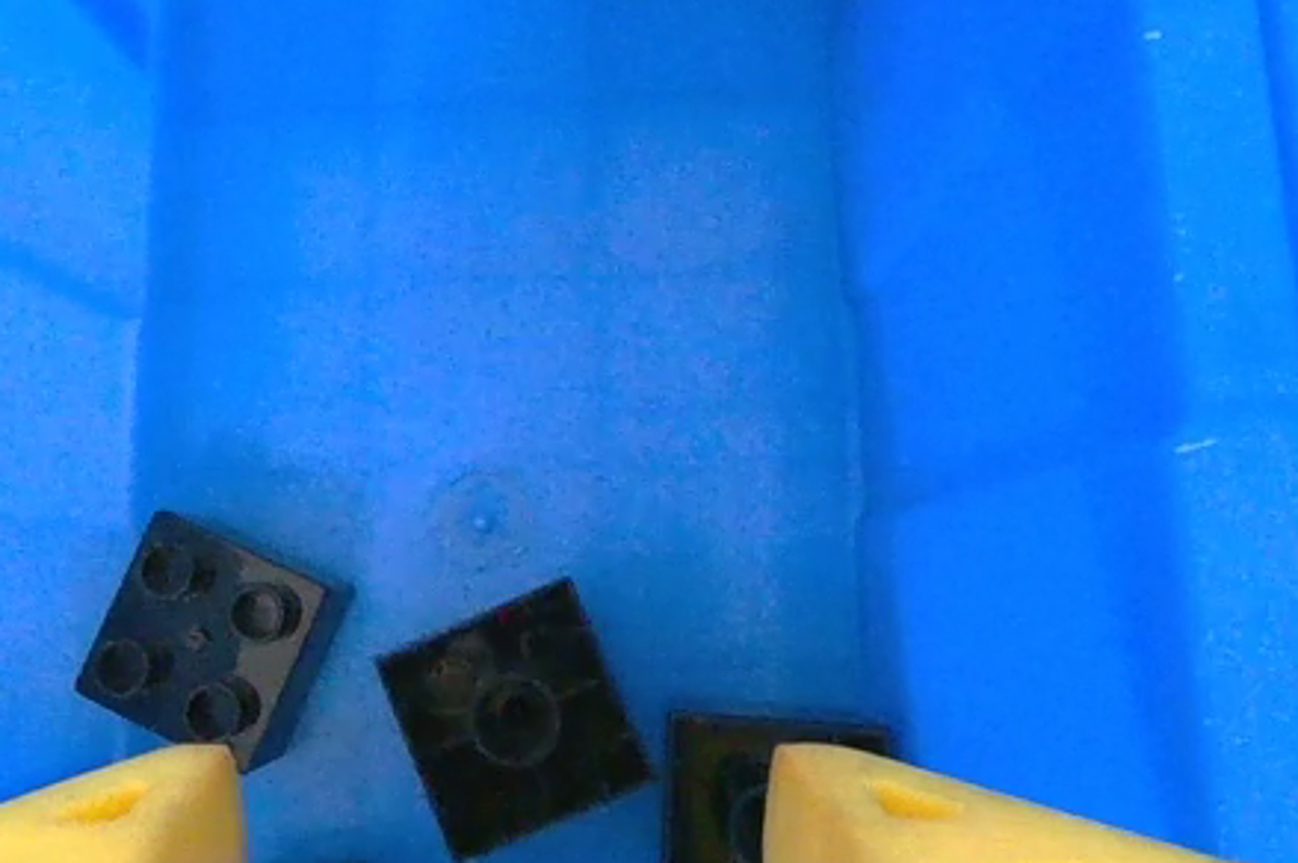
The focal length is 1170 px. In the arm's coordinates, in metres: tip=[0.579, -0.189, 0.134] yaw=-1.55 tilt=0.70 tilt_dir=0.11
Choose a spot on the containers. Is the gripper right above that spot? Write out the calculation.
Containers: pixel (510, 104)
Going straight down, the gripper lands at: (539, 738)
Gap right in the picture ~ -0.005 m
Gap up in the picture ~ 0.111 m
Picture right, in the arm's axes = (cos(yaw), sin(yaw)) = (cos(-1.55), sin(-1.55)) = (0.021, -1.000)
Picture up, in the arm's axes = (-sin(yaw), cos(yaw)) = (1.000, 0.021)
Move = gap right * picture right + gap up * picture up = -0.005 * (0.021, -1.000) + 0.111 * (1.000, 0.021) = (0.111, 0.007) m
Target = tip + move = (0.579, -0.189) + (0.111, 0.007) = (0.690, -0.182) m
Distance to move = sqrt(0.111**2 + 0.007**2) = 0.111 m
Lined up (within 0.02 m)? 0.111 >= 0.02, so no
